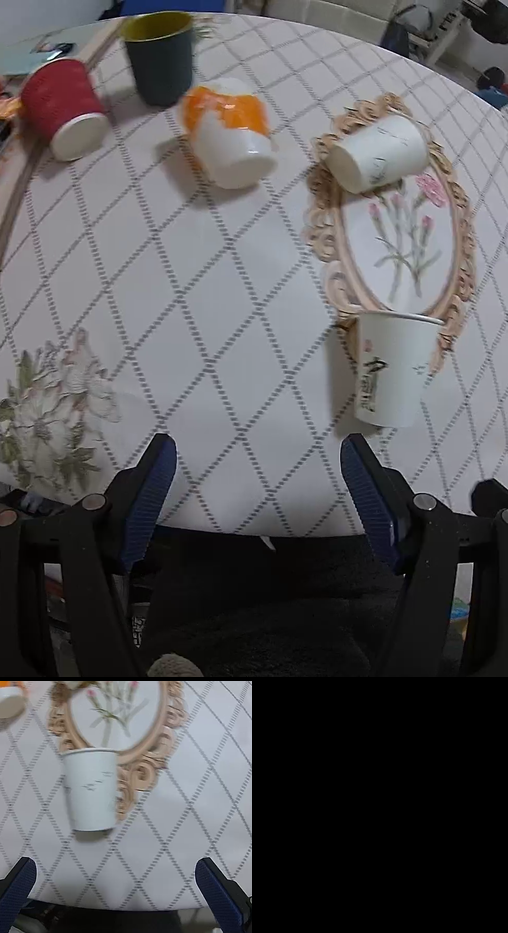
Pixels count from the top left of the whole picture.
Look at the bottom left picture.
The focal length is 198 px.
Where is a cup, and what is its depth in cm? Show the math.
Location: (92, 790)
Endpoints: (88, 748), (95, 832)
Apparent span = sqrt((95 - 88)^2 + (832 - 748)^2) = 84 px
True span: about 9.7 cm
Depth = focal length * true span / apparent span = 198 * 9.7 / 84 = 22.9 cm
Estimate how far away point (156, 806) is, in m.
0.259
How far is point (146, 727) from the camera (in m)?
0.264
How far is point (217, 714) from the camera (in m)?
0.250
